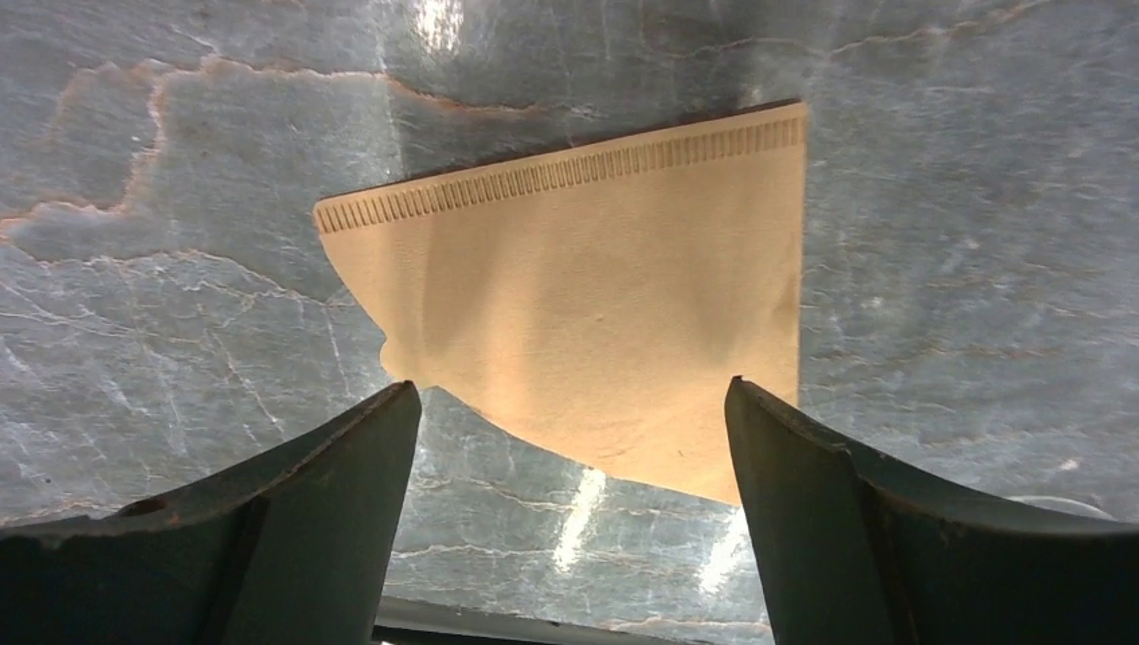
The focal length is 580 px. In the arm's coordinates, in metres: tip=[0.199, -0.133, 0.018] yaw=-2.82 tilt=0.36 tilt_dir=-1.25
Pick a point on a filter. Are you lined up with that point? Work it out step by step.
Filter: at (591, 309)
Where the gripper would land: (572, 368)
Gap right in the picture ~ 0.005 m
Gap up in the picture ~ 0.018 m
Picture right, in the arm's axes = (cos(yaw), sin(yaw)) = (cos(-2.82), sin(-2.82)) = (-0.949, -0.316)
Picture up, in the arm's axes = (-sin(yaw), cos(yaw)) = (0.316, -0.949)
Move = gap right * picture right + gap up * picture up = 0.005 * (-0.949, -0.316) + 0.018 * (0.316, -0.949) = (0.001, -0.019) m
Target = tip + move = (0.199, -0.133) + (0.001, -0.019) = (0.200, -0.152) m
Distance to move = sqrt(0.001**2 + (-0.019)**2) = 0.019 m
Lined up (within 0.02 m)? 0.019 < 0.02, so yes
